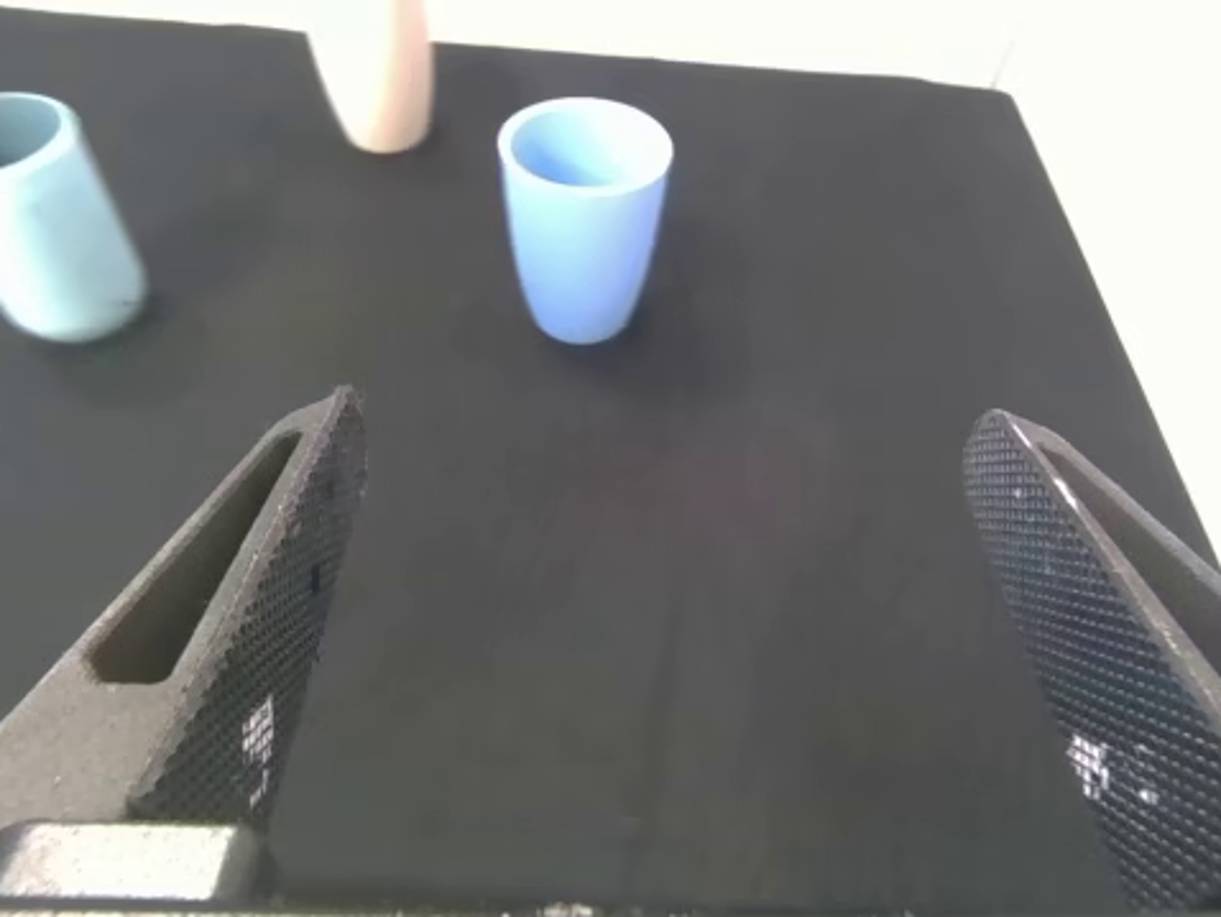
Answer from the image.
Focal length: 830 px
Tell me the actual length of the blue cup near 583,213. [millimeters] The actual length of the blue cup near 583,213 is close to 119 mm.
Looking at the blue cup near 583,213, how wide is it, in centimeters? A gripper closing on the blue cup near 583,213 needs an opening of about 7.2 cm.
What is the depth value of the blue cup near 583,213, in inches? The distance from the camera to the blue cup near 583,213 is 14.4 in.
